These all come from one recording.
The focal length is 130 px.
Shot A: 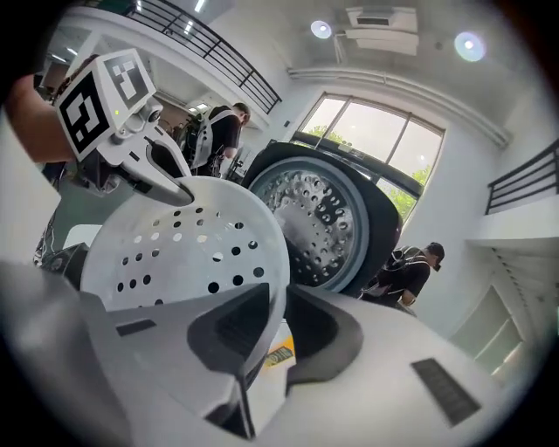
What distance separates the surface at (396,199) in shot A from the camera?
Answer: Roughly 2.106 metres.
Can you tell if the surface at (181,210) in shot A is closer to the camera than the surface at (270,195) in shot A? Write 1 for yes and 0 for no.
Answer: 1
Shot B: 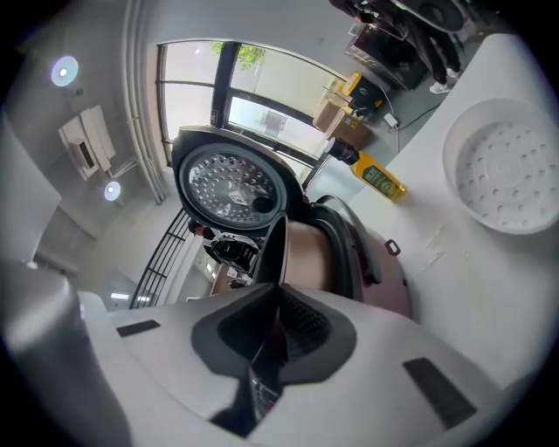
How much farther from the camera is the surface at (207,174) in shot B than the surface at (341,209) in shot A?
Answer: 0.067 metres.
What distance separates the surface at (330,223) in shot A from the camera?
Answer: Roughly 0.172 metres.
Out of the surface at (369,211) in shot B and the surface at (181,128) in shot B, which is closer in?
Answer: The surface at (181,128) in shot B.
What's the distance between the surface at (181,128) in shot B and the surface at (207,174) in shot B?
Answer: Roughly 0.096 metres.
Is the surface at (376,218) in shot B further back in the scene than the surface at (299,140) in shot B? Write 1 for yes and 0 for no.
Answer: 0
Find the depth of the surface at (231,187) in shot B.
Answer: Roughly 0.259 metres.
